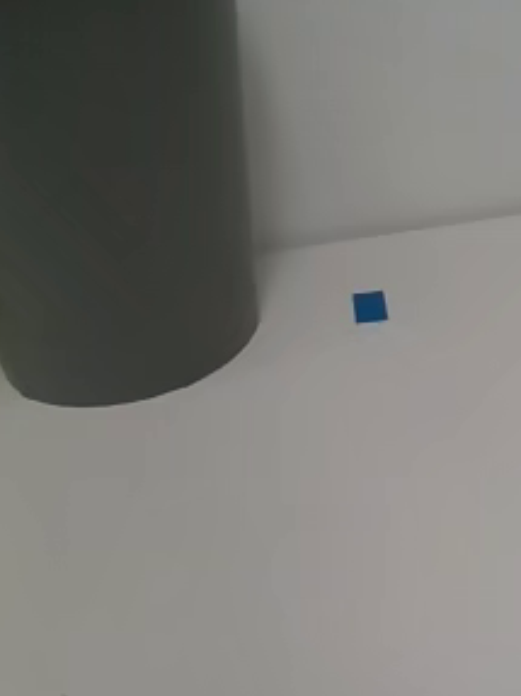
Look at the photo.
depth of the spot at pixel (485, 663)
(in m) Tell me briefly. The range from the camera to the spot at pixel (485, 663) is 0.327 m.
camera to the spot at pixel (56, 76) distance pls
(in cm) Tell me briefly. The range from the camera to the spot at pixel (56, 76) is 43.4 cm.
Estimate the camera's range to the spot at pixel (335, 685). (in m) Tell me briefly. The distance from the camera to the spot at pixel (335, 685) is 0.335 m.
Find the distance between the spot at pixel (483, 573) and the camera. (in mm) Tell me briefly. Along the camera's viewing axis, the spot at pixel (483, 573) is 365 mm out.
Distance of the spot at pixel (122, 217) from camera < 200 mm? no
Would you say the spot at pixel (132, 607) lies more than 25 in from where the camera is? no
